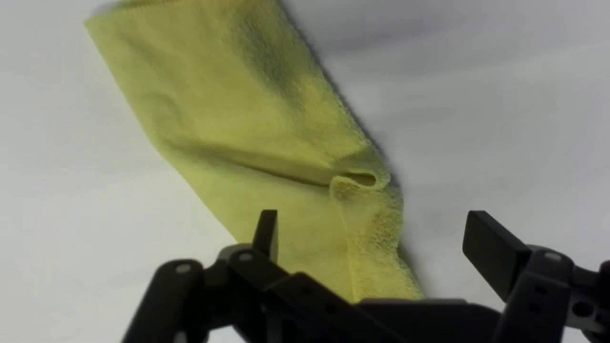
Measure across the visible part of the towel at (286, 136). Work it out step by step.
Real size ~ 13.2 cm
Opposite edges: (198, 195), (340, 101)
Apparent size = sqrt((340 - 198)**2 + (195 - 101)**2) = 170 px
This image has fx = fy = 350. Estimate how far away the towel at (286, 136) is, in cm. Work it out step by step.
Depth = focal length * real size / apparent size = 350 * 13.2 / 170 = 27.2 cm
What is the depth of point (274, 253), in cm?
13.7
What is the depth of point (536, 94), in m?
0.25
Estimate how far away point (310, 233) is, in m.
0.28
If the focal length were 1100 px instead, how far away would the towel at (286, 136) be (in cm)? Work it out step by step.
Depth = focal length * real size / apparent size = 1100 * 13.2 / 170 = 85.4 cm
